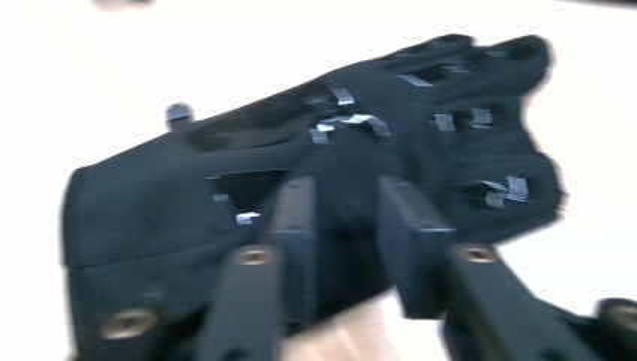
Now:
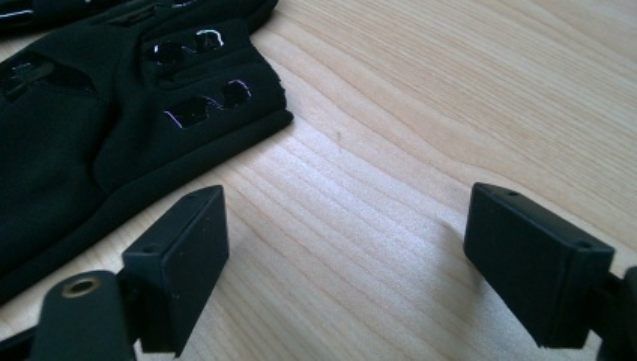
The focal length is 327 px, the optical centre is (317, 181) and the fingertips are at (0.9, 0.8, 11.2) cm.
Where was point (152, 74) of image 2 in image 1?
[441, 142]
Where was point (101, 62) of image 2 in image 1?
[395, 115]
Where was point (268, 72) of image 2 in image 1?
[548, 170]
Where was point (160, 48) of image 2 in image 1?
[446, 116]
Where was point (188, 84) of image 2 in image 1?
[477, 165]
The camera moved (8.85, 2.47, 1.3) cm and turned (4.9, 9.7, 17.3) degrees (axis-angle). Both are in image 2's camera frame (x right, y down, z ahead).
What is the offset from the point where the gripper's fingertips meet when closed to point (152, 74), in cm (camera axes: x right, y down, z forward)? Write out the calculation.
Same point in image 1: (441, 142)
Lens distortion: small
With the camera's turn undone = (441, 142) rotated by (-4.9, -9.7, -17.3) degrees = (369, 146)
Disparity in x = 369 - 152 = 217 px
Pixels from centre = 369 - 317 = 52 px
Depth = (focal length * move right - pixels from centre * move ahead) / disparity = (327 * 8.85 - 52 * 1.3) / 217 = (2893.95 - 67.6) / 217 = 2826.35 / 217 = 13.0 cm
Right of the camera = (x - centre x) * depth / focal length = (152 - 317) * 13.0 / 327 = -6.6 cm
Down from the camera = (y - centre y) * depth / focal length = (74 - 181) * 13.0 / 327 = -4.3 cm
Offset = (right, down, depth) - fingertips = (-6.6, -4.3, 13.0) - (0.9, 0.8, 11.2) = (-7.5, -5.1, 1.8) cm
Between the fingers? no
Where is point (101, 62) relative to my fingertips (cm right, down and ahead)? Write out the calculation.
Same point in image 1: (395, 115)
Lens distortion: small
With the camera's turn undone = (395, 115) rotated by (-4.9, -9.7, -17.3) degrees = (320, 133)
Disparity in x = 320 - 101 = 219 px
Pixels from centre = 320 - 317 = 3 px
Depth = (focal length * move right - pixels from centre * move ahead) / disparity = (327 * 8.85 - 3 * 1.3) / 219 = (2893.95 - 3.9) / 219 = 2890.05 / 219 = 13.2 cm
Right of the camera = (x - centre x) * depth / focal length = (101 - 317) * 13.2 / 327 = -8.7 cm
Down from the camera = (y - centre y) * depth / focal length = (62 - 181) * 13.2 / 327 = -4.8 cm
Offset = (right, down, depth) - fingertips = (-8.7, -4.8, 13.2) - (0.9, 0.8, 11.2) = (-9.6, -5.6, 2.0) cm
Between the fingers? no
